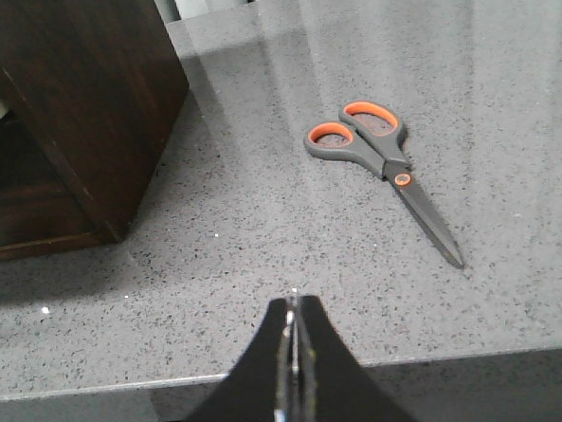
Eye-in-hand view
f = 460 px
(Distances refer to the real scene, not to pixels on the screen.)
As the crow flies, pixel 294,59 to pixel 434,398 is 40.8 cm.
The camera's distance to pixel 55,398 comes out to 27.9 cm.
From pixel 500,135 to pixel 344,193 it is 12.6 cm.
